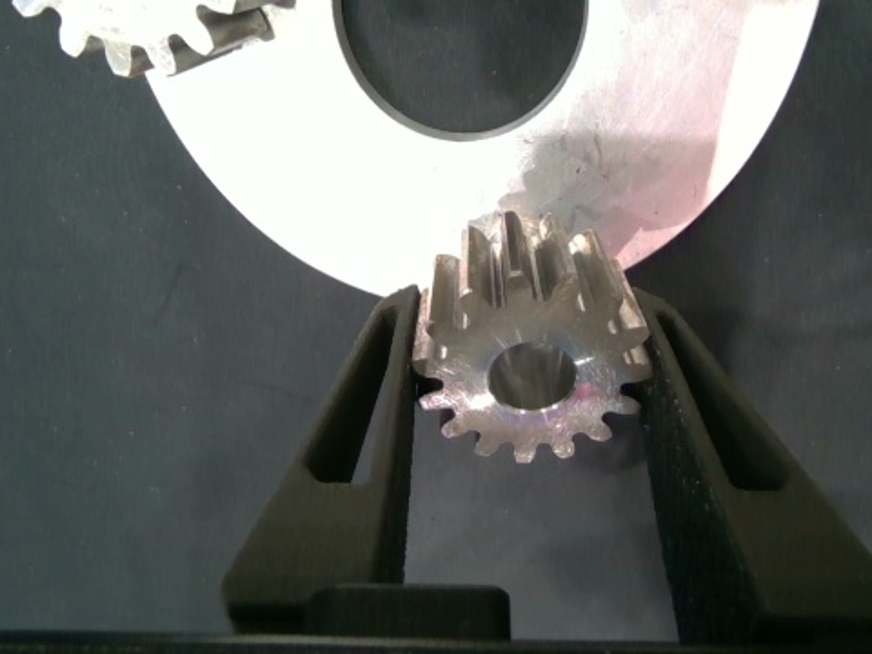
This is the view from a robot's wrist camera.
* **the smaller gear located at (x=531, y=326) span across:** 1.6 inches
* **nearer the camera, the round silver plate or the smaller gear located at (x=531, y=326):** the smaller gear
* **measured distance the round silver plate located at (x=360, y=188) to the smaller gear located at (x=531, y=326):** 2.5 inches
